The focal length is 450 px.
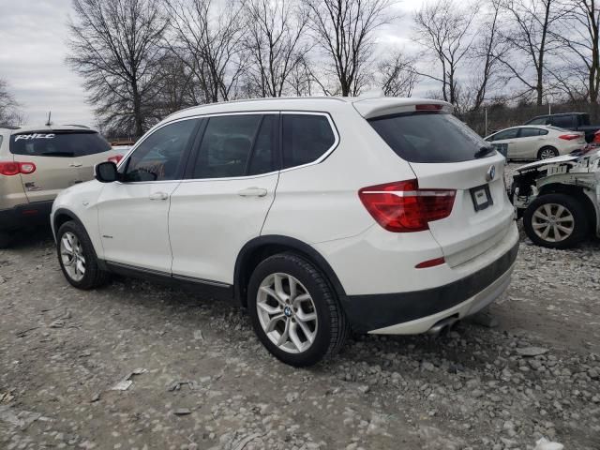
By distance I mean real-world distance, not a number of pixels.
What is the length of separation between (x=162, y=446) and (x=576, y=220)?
4.97 m

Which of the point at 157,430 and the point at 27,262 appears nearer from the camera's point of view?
the point at 157,430

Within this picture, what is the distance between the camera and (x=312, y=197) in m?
2.66

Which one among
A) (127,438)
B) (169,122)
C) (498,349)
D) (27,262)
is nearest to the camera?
(127,438)

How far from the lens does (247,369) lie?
10.0ft

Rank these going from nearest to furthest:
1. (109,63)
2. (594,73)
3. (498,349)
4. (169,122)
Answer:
(498,349)
(169,122)
(594,73)
(109,63)

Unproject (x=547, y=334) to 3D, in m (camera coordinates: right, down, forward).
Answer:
(1.86, 0.82, 3.38)

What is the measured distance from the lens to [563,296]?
13.4 ft

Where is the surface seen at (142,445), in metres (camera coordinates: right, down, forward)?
(-0.83, 1.16, 2.37)

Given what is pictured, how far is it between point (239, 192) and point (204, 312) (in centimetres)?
152

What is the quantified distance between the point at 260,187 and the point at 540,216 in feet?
13.4

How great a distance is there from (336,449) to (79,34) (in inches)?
1475

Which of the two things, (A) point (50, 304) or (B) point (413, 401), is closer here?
(B) point (413, 401)

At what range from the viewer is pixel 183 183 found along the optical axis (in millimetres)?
3449

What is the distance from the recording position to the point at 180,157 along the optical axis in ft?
11.7

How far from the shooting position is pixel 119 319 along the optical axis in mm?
4016

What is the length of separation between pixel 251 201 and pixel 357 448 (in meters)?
1.57

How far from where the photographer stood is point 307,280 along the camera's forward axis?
2695 millimetres

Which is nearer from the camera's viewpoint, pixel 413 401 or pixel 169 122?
pixel 413 401

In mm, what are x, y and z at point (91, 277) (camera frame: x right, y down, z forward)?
(-2123, 539, 4586)

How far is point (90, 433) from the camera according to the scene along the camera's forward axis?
97.7 inches

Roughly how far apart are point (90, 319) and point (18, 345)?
59 cm

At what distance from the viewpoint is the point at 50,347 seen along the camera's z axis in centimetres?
354
